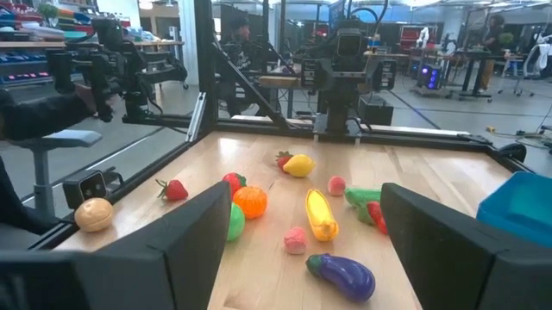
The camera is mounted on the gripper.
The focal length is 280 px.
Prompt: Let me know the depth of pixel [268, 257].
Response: Approximately 0.34 m.

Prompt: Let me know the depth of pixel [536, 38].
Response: Approximately 4.42 m.

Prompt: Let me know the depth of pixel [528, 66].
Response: Approximately 4.59 m.

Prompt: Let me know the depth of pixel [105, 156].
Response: Approximately 2.67 m.

